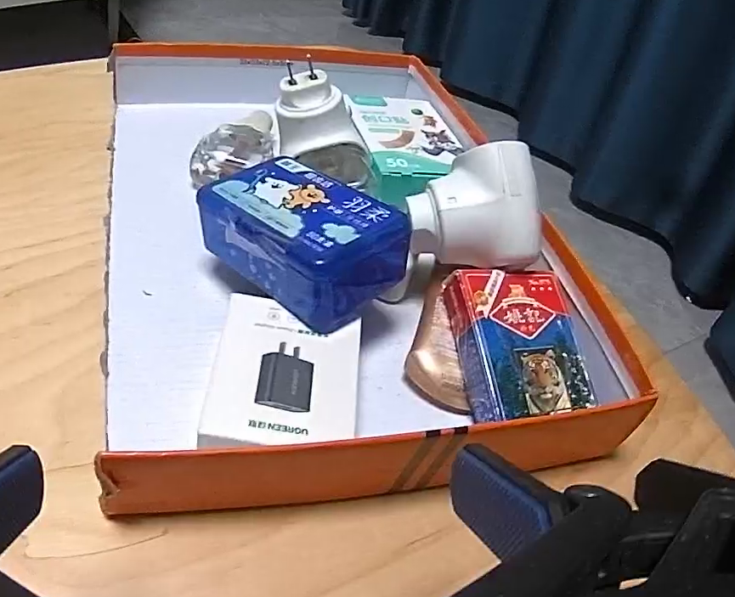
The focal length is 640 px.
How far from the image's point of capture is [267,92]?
0.45m

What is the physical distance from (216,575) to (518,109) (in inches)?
56.98

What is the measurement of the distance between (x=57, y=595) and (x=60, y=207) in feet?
0.74

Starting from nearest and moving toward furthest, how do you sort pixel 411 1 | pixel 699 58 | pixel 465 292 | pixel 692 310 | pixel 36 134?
pixel 465 292
pixel 36 134
pixel 699 58
pixel 692 310
pixel 411 1

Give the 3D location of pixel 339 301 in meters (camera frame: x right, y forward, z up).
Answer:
(-0.012, 0.265, -0.001)

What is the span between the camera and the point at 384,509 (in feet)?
0.81

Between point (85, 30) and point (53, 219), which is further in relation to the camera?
point (85, 30)

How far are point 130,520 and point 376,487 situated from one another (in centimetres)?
9.5

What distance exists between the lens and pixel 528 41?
135.6cm

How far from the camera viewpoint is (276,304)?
0.28 metres

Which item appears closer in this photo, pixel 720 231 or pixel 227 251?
pixel 227 251

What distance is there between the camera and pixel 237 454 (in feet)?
0.65

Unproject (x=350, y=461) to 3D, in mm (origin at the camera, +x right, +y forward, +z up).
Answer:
(-5, 218, -57)

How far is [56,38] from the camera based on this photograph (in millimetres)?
1356

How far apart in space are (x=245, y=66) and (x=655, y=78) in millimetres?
909

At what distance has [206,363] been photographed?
273 millimetres

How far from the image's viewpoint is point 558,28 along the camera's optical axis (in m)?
1.25
